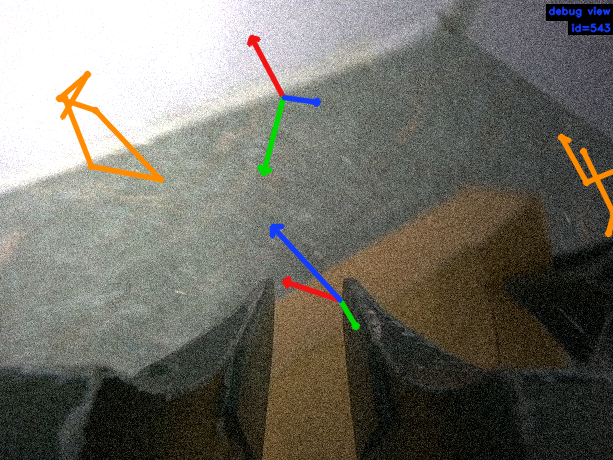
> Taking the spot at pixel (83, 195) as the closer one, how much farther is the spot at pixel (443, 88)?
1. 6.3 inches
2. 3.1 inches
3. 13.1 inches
1. 6.3 inches
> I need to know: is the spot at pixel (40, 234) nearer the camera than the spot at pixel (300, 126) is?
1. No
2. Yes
2. Yes
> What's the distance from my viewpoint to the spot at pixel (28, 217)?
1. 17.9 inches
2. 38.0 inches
1. 17.9 inches
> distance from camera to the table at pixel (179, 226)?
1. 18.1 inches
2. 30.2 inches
1. 18.1 inches
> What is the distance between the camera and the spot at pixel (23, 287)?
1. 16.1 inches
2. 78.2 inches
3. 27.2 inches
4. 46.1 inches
1. 16.1 inches
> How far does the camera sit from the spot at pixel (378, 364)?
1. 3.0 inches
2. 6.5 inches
1. 3.0 inches
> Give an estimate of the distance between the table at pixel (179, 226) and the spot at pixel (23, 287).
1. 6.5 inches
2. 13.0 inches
1. 6.5 inches
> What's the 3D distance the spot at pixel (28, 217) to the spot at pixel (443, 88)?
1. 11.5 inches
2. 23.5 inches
2. 23.5 inches
